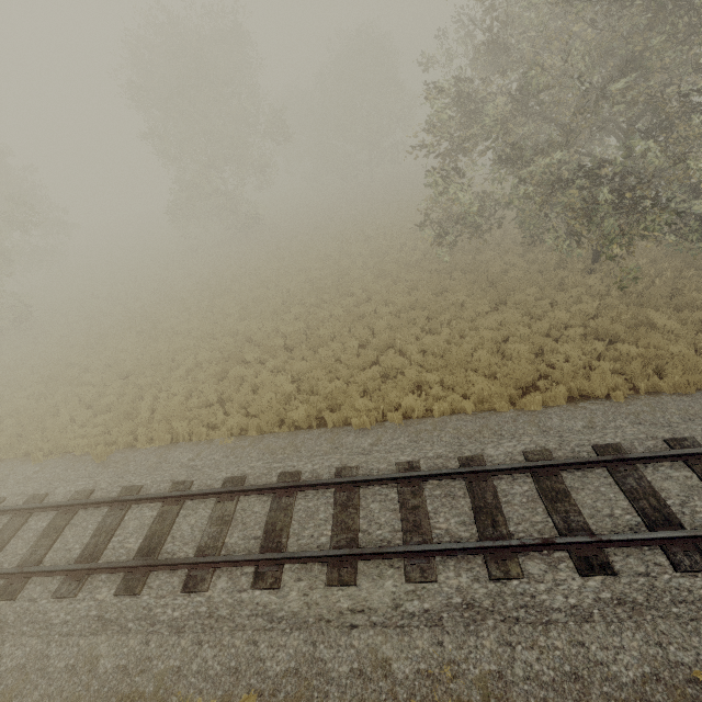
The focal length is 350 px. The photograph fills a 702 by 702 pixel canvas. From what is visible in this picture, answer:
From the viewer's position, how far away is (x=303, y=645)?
5664 millimetres

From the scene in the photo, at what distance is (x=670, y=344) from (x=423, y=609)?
10.0m

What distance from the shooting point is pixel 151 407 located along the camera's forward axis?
12750 mm

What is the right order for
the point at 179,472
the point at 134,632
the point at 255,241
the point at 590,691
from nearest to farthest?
1. the point at 590,691
2. the point at 134,632
3. the point at 179,472
4. the point at 255,241

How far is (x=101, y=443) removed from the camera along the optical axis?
1125cm

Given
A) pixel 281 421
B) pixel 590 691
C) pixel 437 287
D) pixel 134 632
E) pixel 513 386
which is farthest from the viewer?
pixel 437 287

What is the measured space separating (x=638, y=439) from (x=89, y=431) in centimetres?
1537

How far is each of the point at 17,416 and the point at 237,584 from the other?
12.2m

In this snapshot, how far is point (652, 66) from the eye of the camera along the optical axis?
8.84 m

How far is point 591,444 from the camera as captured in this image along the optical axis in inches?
297

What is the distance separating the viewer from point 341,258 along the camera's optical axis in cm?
2203

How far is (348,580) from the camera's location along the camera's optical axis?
6145 mm

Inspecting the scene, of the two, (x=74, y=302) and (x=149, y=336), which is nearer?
(x=149, y=336)

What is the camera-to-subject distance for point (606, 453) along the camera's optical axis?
7238 millimetres

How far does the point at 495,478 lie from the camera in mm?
7289

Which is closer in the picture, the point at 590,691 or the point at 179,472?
the point at 590,691

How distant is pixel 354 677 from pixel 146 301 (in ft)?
72.9

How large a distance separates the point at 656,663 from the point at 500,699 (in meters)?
2.17

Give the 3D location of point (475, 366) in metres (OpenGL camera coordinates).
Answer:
(3.90, -0.50, -11.01)

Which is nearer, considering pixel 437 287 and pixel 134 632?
pixel 134 632

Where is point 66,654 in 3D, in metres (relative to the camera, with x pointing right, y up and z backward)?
(-5.02, -5.35, -6.20)
